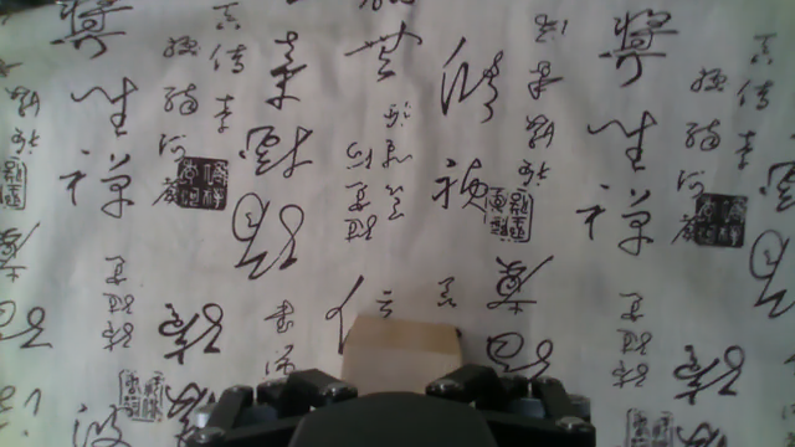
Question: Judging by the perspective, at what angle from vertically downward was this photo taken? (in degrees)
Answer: 4

